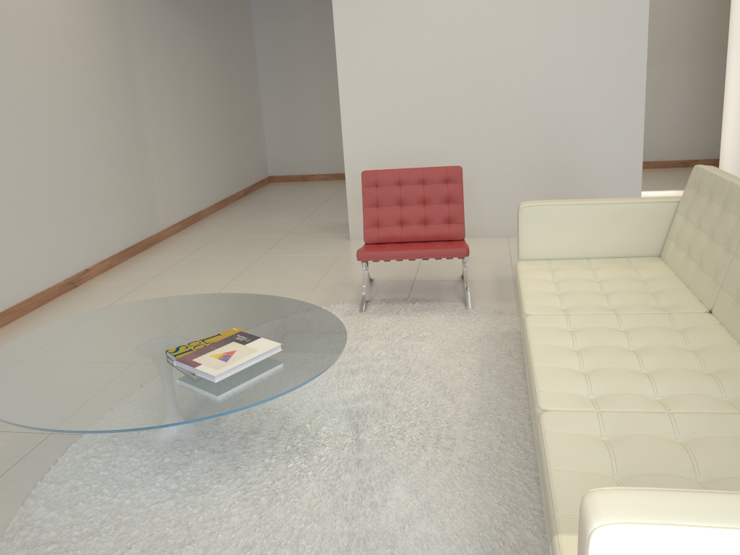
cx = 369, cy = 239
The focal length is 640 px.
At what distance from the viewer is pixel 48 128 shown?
4707mm

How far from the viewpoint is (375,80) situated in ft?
17.8

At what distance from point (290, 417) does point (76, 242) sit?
3.02 m

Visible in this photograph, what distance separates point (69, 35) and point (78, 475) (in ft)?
12.1

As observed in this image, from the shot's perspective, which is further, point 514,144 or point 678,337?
point 514,144

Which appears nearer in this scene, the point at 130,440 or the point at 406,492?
the point at 406,492

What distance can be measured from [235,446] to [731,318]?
1.99 m

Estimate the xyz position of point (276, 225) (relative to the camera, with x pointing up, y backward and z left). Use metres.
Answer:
(0.14, -6.62, 0.97)

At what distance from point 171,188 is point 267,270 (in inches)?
80.3

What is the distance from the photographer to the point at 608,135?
17.1 feet

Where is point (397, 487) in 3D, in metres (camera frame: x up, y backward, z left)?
(-0.89, -2.30, -0.10)

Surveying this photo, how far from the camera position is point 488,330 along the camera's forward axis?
3.63 m

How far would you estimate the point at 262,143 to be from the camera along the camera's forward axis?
919cm

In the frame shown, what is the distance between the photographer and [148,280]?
198 inches

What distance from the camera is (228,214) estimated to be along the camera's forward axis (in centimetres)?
732

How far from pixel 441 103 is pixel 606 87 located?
1.33 metres

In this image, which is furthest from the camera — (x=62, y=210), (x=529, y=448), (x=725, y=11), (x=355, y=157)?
(x=725, y=11)

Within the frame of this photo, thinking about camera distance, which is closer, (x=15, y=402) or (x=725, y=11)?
(x=15, y=402)

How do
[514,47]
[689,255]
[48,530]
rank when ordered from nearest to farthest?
1. [48,530]
2. [689,255]
3. [514,47]

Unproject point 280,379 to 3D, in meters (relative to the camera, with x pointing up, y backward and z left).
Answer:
(-0.51, -2.32, 0.32)

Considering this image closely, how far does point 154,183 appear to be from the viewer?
20.3ft

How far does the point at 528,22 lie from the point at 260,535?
4.35 meters

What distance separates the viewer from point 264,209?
296 inches
